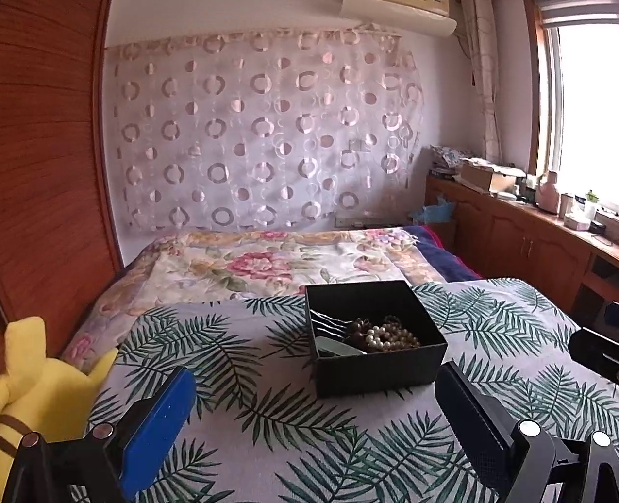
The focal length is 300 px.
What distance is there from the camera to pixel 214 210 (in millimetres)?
2108

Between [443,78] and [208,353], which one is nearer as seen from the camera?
[208,353]

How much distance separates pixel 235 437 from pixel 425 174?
239.0 centimetres

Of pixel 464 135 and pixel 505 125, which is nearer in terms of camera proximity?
pixel 505 125

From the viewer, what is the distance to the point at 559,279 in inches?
41.50

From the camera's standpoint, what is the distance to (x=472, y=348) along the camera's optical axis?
0.318m

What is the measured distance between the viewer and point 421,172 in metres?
2.232

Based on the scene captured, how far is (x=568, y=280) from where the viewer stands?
0.997m

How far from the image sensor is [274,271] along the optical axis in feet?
3.810

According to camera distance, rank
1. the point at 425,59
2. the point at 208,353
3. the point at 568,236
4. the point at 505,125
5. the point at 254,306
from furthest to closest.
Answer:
the point at 425,59, the point at 505,125, the point at 568,236, the point at 254,306, the point at 208,353

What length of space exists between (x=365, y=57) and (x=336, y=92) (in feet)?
1.215

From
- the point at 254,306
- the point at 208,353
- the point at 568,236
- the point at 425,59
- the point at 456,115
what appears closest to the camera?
the point at 208,353

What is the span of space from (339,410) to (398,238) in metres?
1.327

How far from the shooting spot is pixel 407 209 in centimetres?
228.8

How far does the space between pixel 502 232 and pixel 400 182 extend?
3.094ft

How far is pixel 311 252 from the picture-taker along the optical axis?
52.73 inches

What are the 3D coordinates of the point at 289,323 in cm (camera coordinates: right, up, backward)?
(-2.7, -9.3, -38.2)

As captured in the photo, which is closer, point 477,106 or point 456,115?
point 477,106

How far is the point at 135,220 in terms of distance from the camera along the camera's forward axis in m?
2.002

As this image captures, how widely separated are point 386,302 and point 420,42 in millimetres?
2383

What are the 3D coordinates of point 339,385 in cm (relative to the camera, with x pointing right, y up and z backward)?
(2.7, -12.4, -25.7)

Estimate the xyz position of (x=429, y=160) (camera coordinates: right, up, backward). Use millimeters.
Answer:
(957, 751, -2205)

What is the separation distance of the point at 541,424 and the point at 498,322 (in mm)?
186
